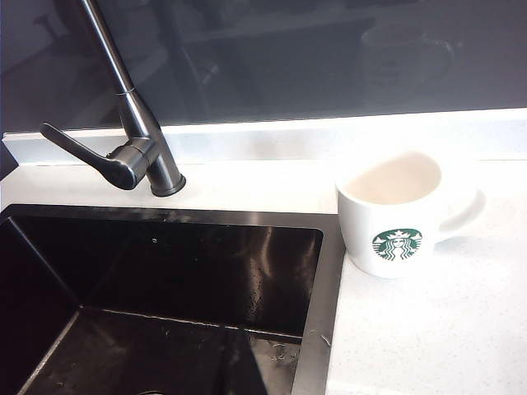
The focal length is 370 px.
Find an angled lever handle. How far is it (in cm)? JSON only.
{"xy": [125, 166], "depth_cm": 41.7}
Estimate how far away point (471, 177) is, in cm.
40.7
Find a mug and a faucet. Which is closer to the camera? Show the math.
Mug: at (387, 224), depth ≈ 28.9 cm
Faucet: at (145, 154), depth ≈ 44.6 cm
Comparison: 28.9 < 44.6
Answer: mug
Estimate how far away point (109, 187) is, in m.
0.553
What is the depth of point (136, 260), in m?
0.518
